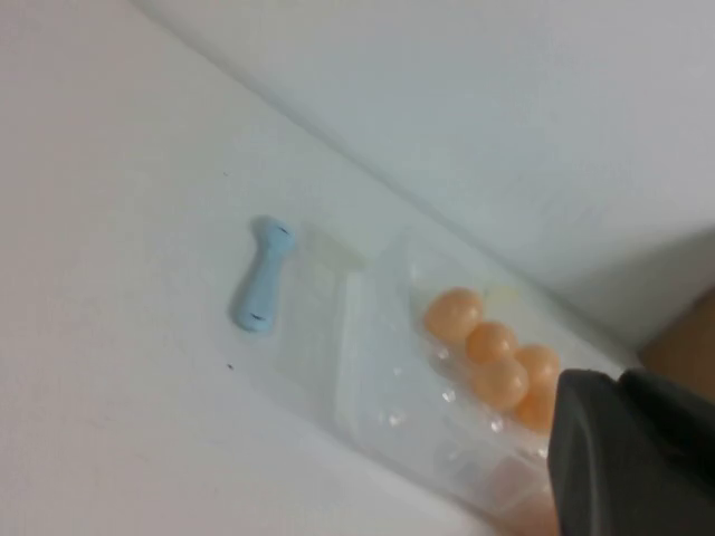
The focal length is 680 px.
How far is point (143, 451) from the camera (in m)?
0.279
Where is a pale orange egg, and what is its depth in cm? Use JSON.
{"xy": [453, 315], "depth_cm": 56.1}
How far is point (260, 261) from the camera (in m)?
0.443
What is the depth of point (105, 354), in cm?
30.3
